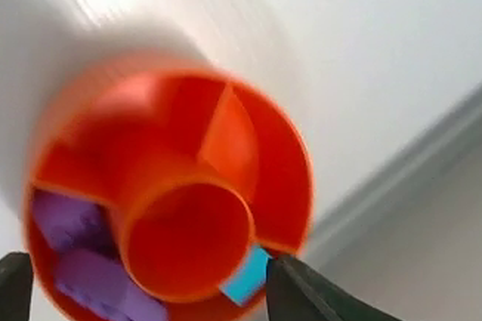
<question>lateral offset of the divided orange tub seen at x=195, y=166 from the gripper fingers?
(a) right 2.1 cm
(b) left 2.1 cm</question>
<answer>(a) right 2.1 cm</answer>
<question>remaining gripper advance to the purple lego seen at x=93, y=280?
(a) 17.5 cm
(b) 28.2 cm
(c) 10.9 cm
(d) 6.8 cm</question>
<answer>(d) 6.8 cm</answer>
<question>Forward distance along the gripper's axis, fingertips to the divided orange tub?
(a) 10.6 cm
(b) 7.6 cm</question>
<answer>(a) 10.6 cm</answer>
<question>For alignment with the purple lego seen at x=93, y=280, would you move the gripper left or right?
(a) right
(b) left</question>
<answer>(b) left</answer>
